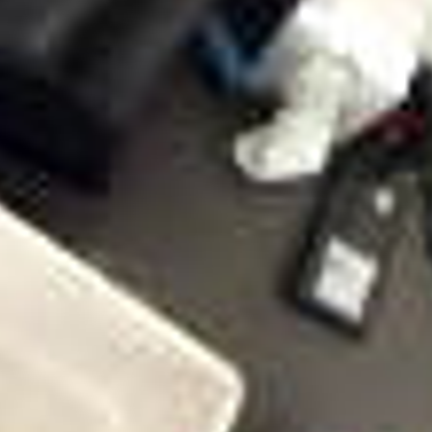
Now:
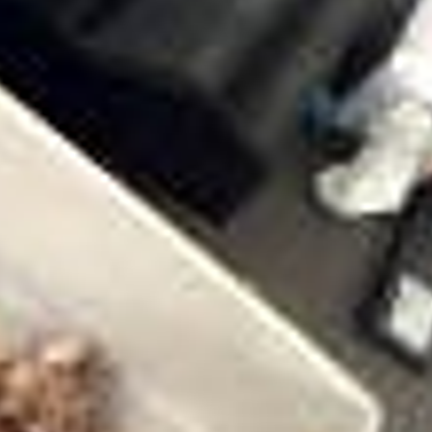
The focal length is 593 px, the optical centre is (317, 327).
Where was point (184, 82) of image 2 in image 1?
[22, 62]
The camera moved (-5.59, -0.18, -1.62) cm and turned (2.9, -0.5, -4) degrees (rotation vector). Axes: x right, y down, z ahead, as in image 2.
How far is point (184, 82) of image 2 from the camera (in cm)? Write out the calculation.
In image 1: (22, 62)
Lens distortion: too large to triangulate
Depth ≈ 24.0 cm
